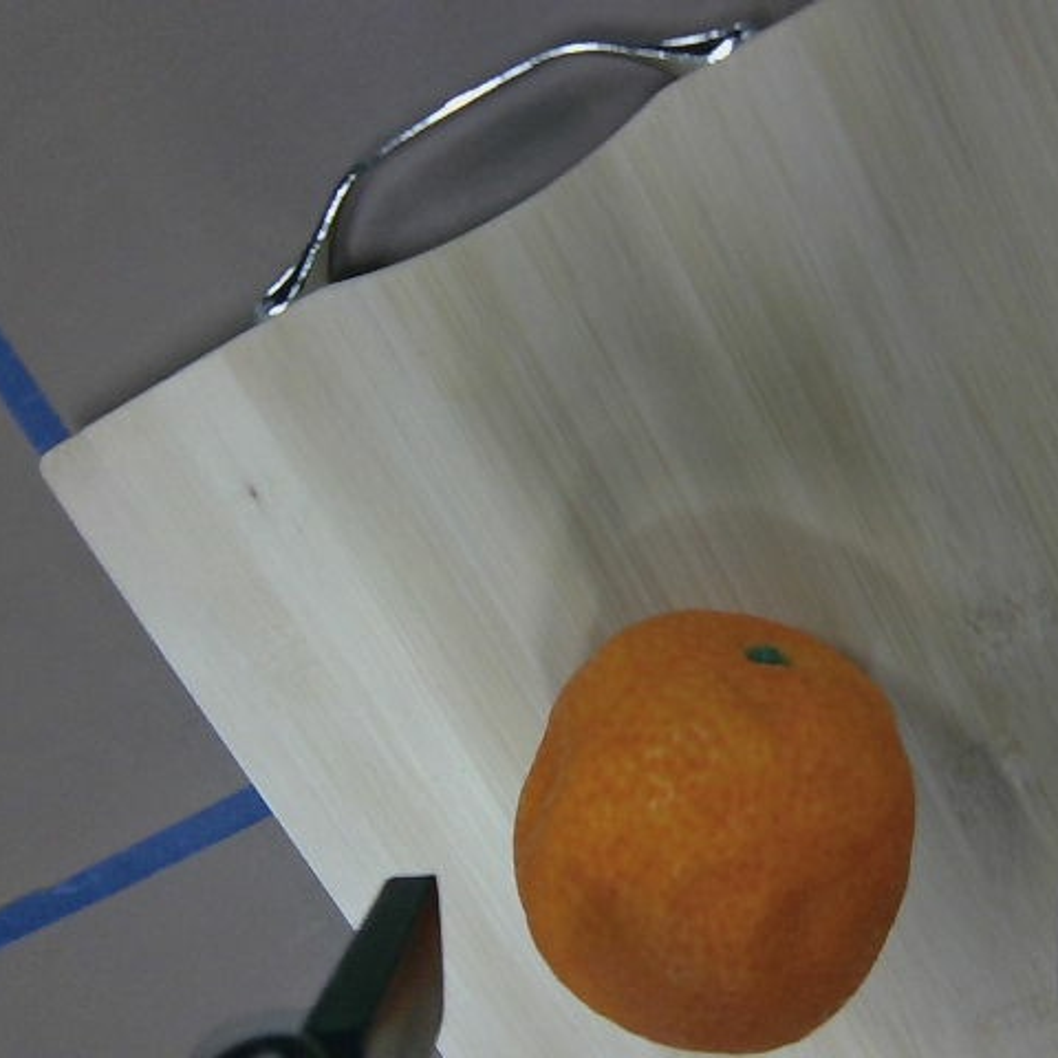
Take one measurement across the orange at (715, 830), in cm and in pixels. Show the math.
Physical span ≈ 6.1 cm
Opposite edges: (535, 762), (899, 901)
Span in pixels = sqrt((899 - 535)^2 + (901 - 762)^2) = 390 px
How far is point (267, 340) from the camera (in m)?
0.181
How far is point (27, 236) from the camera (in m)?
0.188
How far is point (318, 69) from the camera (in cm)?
17.4
